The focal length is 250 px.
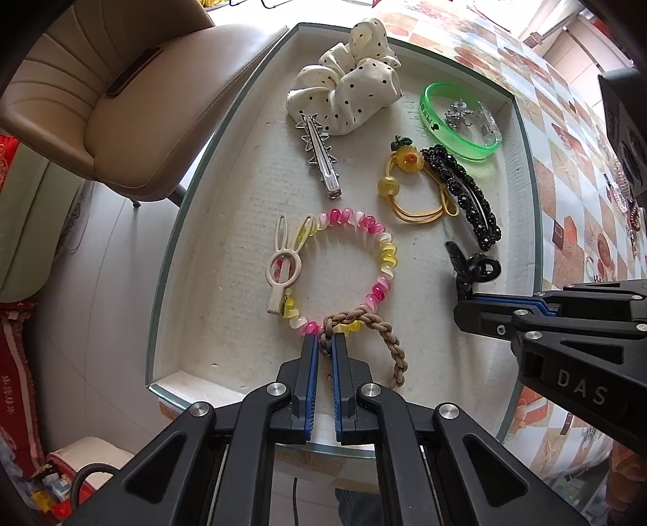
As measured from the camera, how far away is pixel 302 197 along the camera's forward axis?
5.69 inches

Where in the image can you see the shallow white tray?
[202, 251]

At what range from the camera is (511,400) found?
11.1 cm

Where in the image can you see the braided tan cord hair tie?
(394,352)

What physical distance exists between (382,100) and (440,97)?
79 millimetres

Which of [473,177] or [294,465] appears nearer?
[294,465]

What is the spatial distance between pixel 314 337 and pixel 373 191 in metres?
0.09

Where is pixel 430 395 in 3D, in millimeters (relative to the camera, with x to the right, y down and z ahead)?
(67, 76, 137)

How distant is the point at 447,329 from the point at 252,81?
0.21 meters

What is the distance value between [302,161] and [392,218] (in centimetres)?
6.7

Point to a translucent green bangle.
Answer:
(454, 138)

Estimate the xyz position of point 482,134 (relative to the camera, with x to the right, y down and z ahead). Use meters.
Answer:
(0.136, -0.124, 0.161)

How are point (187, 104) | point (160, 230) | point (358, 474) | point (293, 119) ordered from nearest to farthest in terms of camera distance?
point (358, 474) → point (293, 119) → point (187, 104) → point (160, 230)

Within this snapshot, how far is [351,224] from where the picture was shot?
142 millimetres

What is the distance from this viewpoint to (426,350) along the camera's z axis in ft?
0.46

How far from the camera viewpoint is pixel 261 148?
0.486ft

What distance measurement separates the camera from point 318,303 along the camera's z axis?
0.454 feet

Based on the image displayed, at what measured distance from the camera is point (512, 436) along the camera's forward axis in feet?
0.41

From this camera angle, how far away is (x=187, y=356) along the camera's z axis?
0.432ft

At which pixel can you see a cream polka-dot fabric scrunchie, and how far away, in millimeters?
(348,89), 123 millimeters

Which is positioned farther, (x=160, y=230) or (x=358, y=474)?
(x=160, y=230)
